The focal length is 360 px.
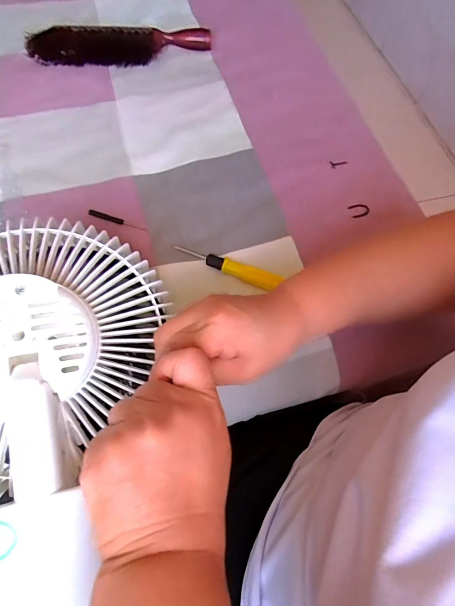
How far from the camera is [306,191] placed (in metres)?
0.457

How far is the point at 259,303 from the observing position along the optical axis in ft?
0.871

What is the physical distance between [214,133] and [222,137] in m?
0.013

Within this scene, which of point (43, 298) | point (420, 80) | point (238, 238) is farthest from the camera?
point (420, 80)

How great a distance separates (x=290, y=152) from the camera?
0.489 metres

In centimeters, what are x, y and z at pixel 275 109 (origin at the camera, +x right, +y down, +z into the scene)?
(7.1, -28.6, 52.5)

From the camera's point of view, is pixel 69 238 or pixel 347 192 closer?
pixel 69 238

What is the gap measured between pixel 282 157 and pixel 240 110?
11.2cm

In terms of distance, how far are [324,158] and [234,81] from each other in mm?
207

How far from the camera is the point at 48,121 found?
503 mm

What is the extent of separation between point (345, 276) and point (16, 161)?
0.451 m

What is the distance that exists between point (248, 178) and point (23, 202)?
28.6 centimetres

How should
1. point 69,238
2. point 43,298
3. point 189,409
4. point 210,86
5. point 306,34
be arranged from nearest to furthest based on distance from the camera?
point 189,409
point 43,298
point 69,238
point 210,86
point 306,34

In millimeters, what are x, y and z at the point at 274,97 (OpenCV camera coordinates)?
(70, -307, 531)

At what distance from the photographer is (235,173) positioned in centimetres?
46.5

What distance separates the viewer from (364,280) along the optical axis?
27.2 cm

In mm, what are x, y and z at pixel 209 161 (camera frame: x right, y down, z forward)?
(-24, -189, 474)

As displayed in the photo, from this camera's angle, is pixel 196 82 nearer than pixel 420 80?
Yes

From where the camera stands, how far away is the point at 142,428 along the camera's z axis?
0.179m

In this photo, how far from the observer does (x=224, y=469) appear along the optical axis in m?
0.198

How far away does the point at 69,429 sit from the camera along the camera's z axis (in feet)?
0.847

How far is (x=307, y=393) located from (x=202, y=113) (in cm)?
41.2

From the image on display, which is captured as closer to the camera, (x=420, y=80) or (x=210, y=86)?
(x=210, y=86)
